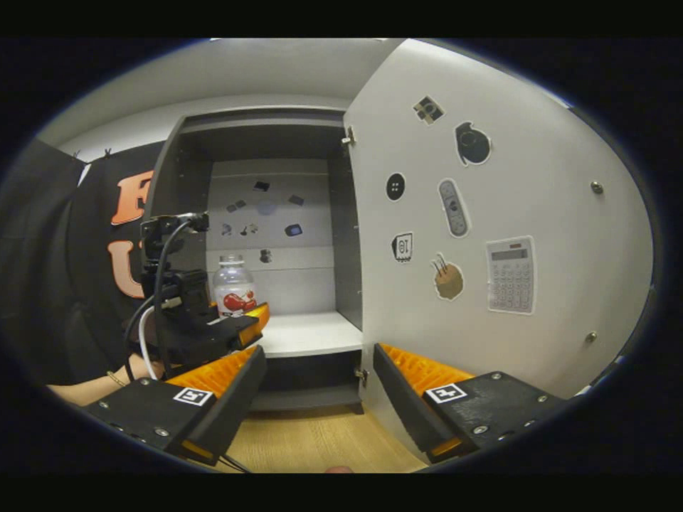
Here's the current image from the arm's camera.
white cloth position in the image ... not in this picture
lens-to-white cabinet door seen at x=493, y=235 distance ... 136 mm
